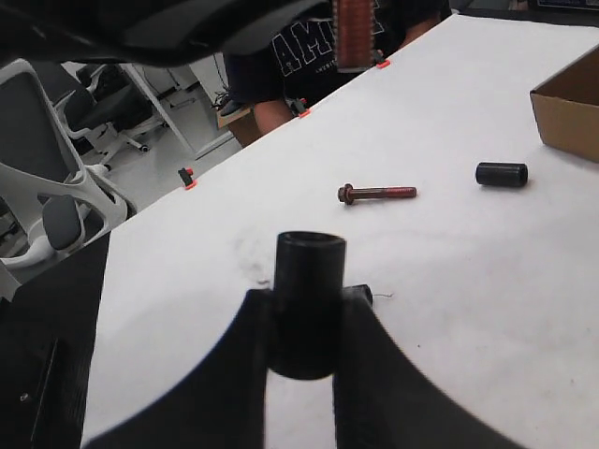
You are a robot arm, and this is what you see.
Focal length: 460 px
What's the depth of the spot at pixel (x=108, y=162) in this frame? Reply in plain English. The distance from the camera to the spot at pixel (x=108, y=162) comes out to 329.7 cm.
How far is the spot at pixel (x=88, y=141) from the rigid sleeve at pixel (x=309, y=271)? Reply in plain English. The actual distance between the spot at pixel (x=88, y=141) and the rigid sleeve at pixel (x=309, y=271) is close to 361.6 cm.
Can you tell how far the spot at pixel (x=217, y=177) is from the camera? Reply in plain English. The distance from the camera to the spot at pixel (x=217, y=177) comes out to 62.3 cm.
